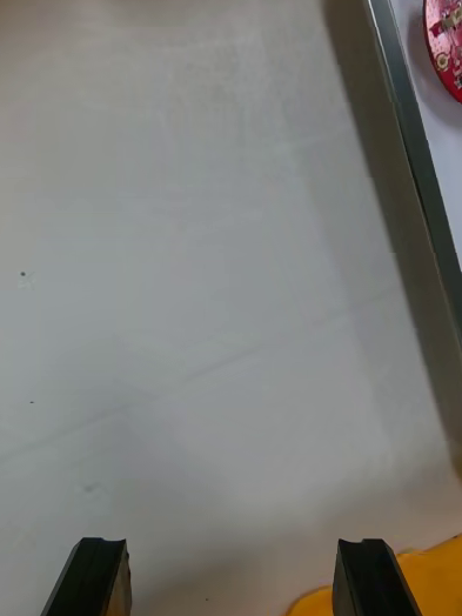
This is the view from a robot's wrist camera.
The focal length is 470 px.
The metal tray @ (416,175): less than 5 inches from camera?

no

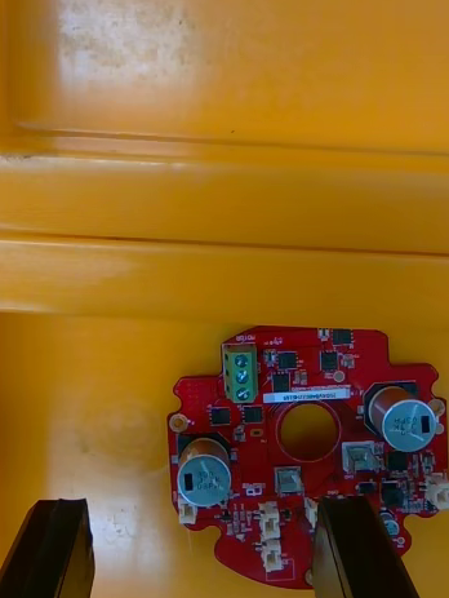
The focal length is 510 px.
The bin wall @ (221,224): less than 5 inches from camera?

yes

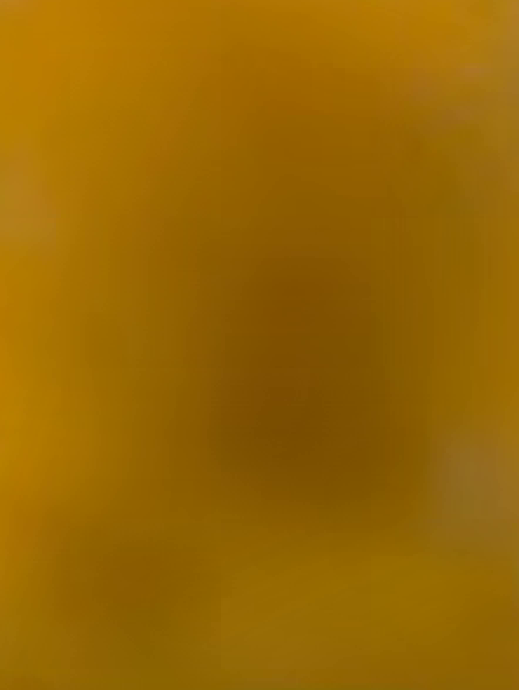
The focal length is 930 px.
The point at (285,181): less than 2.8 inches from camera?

no

